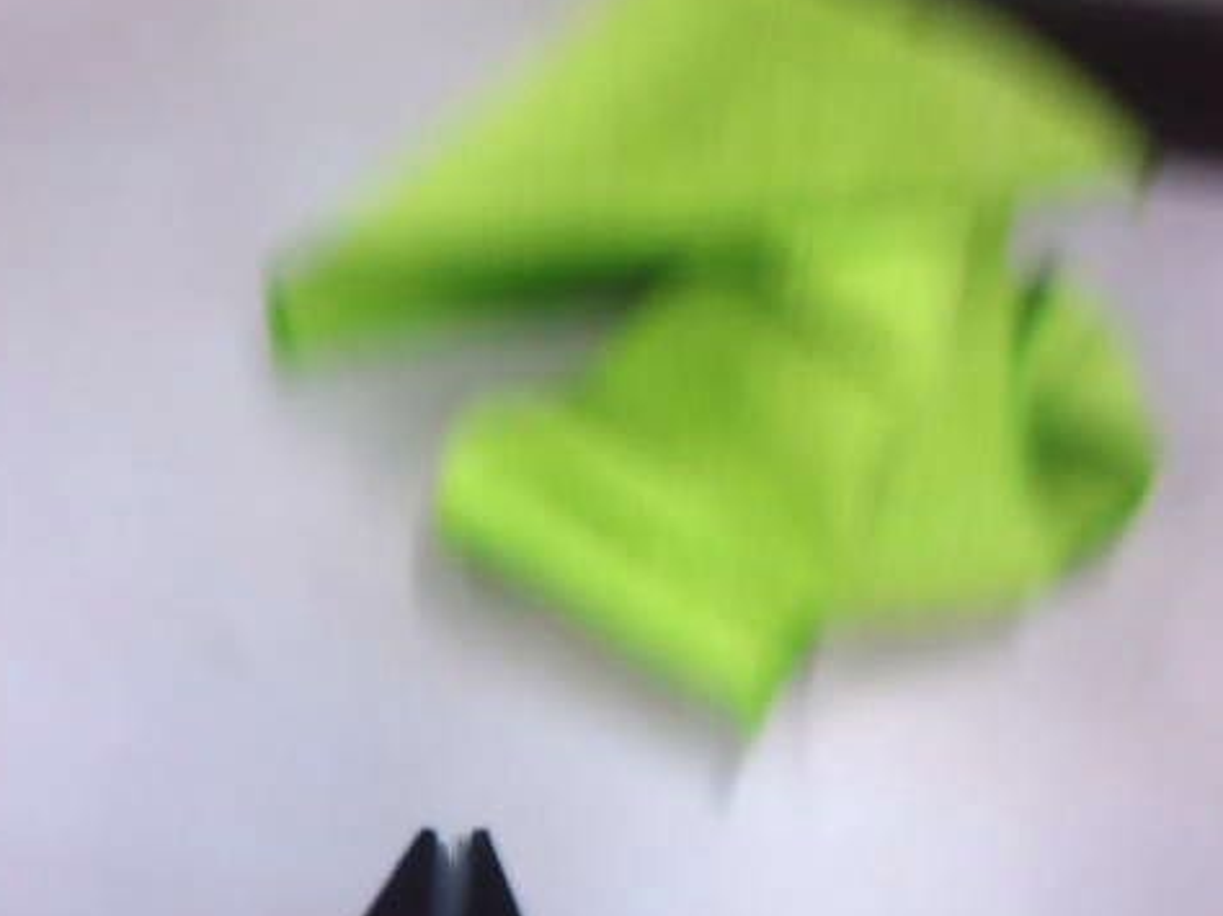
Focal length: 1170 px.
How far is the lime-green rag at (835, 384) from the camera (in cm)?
22.6
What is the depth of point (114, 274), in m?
0.309
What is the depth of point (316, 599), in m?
0.238
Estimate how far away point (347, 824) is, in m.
0.204
